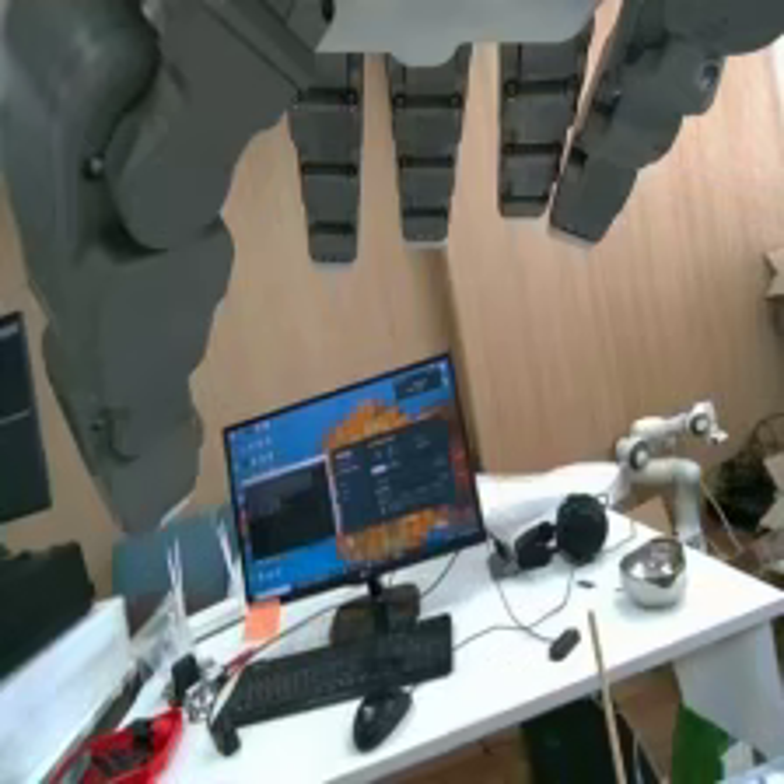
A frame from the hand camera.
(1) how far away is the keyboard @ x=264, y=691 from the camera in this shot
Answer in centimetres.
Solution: 89.6 centimetres
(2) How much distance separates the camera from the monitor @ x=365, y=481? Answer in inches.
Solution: 41.8 inches
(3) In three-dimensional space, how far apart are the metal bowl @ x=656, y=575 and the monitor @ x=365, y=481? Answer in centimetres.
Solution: 57.4 centimetres
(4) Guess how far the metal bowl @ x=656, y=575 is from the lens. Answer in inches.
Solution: 31.2 inches
